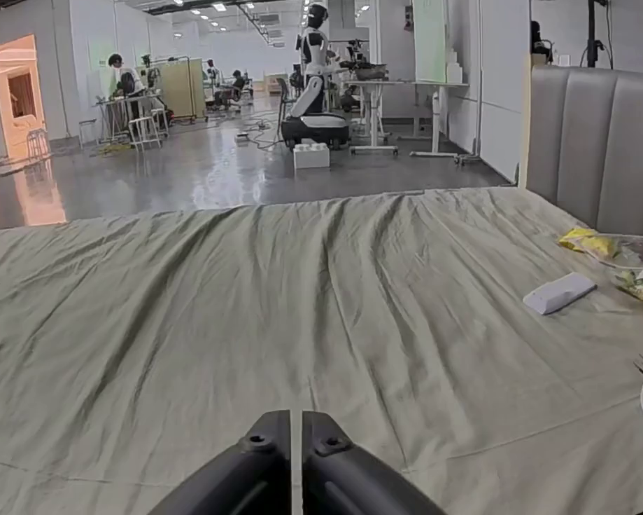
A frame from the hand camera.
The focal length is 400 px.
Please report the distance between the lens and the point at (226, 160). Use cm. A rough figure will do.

Around 402 centimeters.

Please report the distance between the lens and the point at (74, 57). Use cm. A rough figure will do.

Around 525 centimeters.

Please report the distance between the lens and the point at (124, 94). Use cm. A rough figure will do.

Around 519 centimeters.

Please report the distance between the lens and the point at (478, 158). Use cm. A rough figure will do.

Around 340 centimeters.

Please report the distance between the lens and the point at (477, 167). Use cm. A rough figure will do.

Around 333 centimeters.

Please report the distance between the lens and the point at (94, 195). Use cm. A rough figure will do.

Around 332 centimeters.

